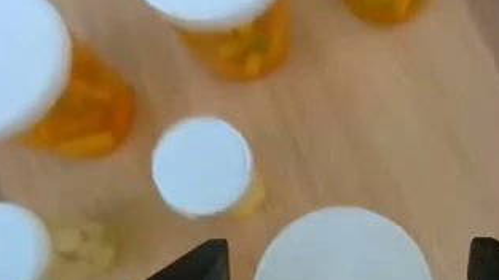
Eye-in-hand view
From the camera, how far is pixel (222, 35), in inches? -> 6.8 inches
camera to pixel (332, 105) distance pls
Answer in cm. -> 20.0 centimeters
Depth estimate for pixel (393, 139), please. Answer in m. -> 0.194 meters
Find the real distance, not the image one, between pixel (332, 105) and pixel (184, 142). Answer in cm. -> 7.9 centimeters
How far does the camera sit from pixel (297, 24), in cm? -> 20.8 centimeters
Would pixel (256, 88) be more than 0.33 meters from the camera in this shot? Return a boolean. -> False
